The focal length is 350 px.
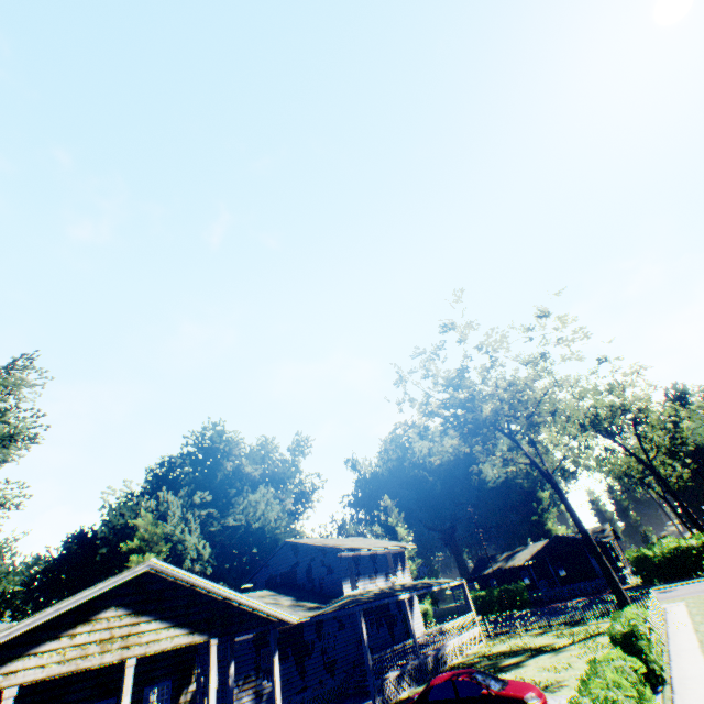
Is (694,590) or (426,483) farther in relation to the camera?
(426,483)

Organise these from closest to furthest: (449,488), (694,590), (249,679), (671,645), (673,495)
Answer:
(671,645)
(249,679)
(694,590)
(673,495)
(449,488)

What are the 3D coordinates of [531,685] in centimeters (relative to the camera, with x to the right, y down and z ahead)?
(634, 1177, 1241)

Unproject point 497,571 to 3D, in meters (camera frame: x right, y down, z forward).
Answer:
(22.46, 33.82, 54.25)

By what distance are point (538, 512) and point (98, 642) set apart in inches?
3085

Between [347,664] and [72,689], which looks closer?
[72,689]

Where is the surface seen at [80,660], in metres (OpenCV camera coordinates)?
(-6.73, 7.66, 8.73)

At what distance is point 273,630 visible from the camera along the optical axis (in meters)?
12.9

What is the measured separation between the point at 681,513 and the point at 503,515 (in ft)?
129

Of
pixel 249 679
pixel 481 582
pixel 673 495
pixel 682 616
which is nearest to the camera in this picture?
pixel 249 679

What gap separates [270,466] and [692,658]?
138 feet

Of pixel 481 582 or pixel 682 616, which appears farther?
pixel 481 582

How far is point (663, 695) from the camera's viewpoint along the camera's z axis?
11414 mm

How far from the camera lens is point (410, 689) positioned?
19.9 metres

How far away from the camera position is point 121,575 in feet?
31.9

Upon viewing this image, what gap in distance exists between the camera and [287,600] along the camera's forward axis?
2458 cm

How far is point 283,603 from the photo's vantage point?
23.7 metres

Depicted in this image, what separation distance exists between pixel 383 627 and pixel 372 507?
5052 cm

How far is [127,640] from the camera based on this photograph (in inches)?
377

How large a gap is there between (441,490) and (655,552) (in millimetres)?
36518

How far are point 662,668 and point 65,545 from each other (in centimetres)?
5037

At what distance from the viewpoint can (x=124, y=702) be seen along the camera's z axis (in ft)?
29.4

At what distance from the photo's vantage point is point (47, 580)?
36.9 m
